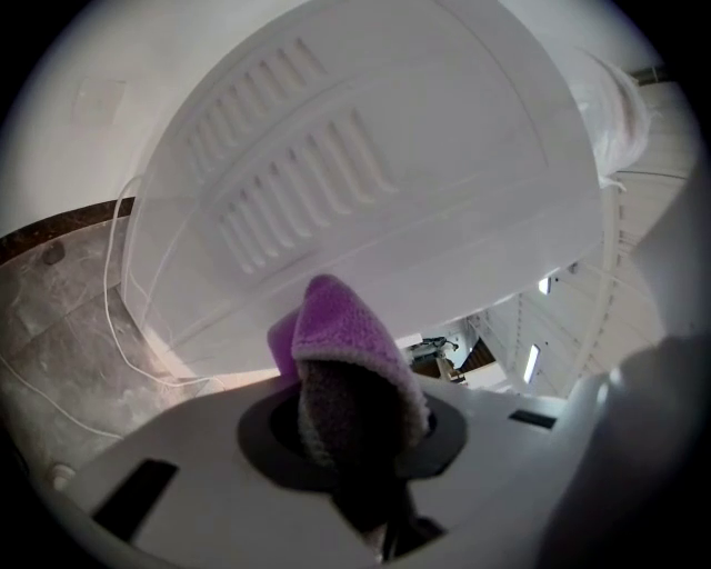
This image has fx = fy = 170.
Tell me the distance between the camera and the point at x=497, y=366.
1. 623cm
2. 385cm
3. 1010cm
2
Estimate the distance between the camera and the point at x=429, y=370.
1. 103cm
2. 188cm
2
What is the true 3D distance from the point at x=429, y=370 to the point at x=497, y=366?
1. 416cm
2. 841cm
1
